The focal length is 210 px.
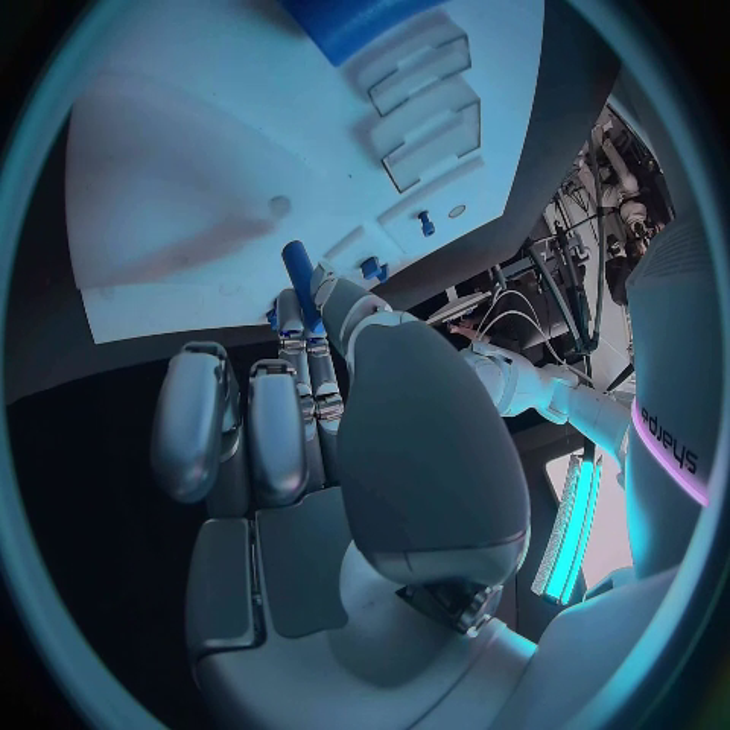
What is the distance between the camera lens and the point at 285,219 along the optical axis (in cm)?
13.5

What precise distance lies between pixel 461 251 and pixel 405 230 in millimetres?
209

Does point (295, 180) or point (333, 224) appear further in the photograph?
point (333, 224)

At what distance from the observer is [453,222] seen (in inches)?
8.70

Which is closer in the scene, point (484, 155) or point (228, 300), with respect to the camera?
point (484, 155)

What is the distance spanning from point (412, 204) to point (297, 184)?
0.112 m

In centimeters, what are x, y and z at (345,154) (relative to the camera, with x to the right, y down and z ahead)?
(-0.9, -10.8, 10.5)

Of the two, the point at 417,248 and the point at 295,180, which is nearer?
the point at 295,180

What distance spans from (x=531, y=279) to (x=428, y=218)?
156.6 centimetres

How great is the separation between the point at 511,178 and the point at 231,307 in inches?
14.01

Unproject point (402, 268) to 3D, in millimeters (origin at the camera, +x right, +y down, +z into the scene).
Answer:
(69, -125, 315)

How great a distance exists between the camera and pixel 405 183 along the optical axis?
121 millimetres

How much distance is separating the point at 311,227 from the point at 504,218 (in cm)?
31.8

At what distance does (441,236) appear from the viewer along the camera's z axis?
0.247 metres

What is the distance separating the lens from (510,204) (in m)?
0.218

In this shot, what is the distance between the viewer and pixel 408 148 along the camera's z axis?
9.4 centimetres

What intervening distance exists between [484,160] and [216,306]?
0.299m

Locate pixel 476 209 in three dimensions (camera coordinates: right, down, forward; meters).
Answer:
(0.147, -0.156, 0.203)

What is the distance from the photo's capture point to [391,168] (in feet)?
0.343

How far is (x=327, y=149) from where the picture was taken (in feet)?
0.318

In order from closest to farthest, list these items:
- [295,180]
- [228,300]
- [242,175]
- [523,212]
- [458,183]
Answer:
[242,175] < [295,180] < [458,183] < [228,300] < [523,212]

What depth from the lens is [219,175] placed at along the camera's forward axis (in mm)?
79

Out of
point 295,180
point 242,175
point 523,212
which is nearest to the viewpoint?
point 242,175
